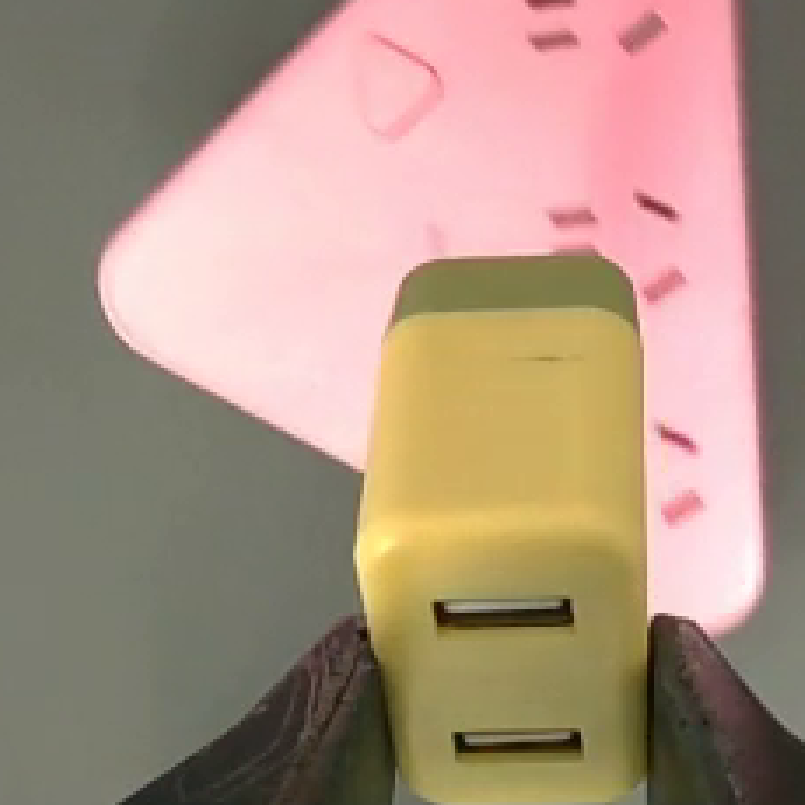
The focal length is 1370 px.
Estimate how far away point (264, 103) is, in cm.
23.1
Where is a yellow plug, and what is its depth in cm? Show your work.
Pixel: (505, 491)
Edges: (358, 530), (645, 530)
Size in pixels = 645 − 358 = 287 px
Actual size ≈ 2.7 cm
Distance = focal length × actual size / size in pixels = 1370 × 2.7 / 287 = 12.9 cm
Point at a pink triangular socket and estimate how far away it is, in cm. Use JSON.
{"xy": [530, 85], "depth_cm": 22.4}
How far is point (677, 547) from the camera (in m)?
0.254
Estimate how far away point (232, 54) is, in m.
0.277
